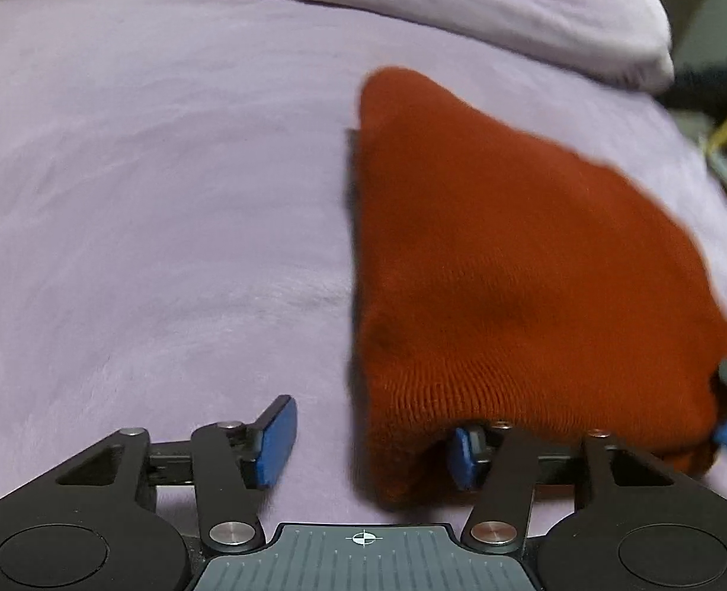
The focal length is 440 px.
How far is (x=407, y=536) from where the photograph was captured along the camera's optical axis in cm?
6.2

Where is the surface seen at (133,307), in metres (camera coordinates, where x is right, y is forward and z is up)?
(-0.097, 0.171, -0.005)

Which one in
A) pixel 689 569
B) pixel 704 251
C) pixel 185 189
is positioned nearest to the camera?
pixel 689 569

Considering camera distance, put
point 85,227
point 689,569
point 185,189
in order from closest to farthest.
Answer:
1. point 689,569
2. point 85,227
3. point 185,189

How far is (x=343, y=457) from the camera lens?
155 millimetres

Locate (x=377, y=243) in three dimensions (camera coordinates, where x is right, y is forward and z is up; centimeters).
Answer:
(0.6, 17.7, 2.1)

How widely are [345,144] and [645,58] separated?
2.100 ft

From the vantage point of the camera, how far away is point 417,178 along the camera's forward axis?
0.591ft

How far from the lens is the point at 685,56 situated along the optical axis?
6.284ft

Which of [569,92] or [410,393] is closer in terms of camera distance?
[410,393]

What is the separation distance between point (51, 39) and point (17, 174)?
0.825ft

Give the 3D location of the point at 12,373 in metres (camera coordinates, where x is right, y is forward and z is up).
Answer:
(-0.140, 0.135, -0.031)

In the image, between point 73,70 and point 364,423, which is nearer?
point 364,423

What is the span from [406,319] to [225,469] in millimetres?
80

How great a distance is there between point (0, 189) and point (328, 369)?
0.224 metres

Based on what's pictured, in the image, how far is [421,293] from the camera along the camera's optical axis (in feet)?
0.479

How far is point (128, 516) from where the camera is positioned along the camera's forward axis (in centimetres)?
6.0

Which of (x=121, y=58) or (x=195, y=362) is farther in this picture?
(x=121, y=58)

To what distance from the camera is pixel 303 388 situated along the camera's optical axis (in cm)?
16.8

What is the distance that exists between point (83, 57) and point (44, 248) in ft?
0.831

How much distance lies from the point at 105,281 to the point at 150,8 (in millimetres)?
419

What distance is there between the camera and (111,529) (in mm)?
56

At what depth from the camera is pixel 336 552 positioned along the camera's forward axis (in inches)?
2.30
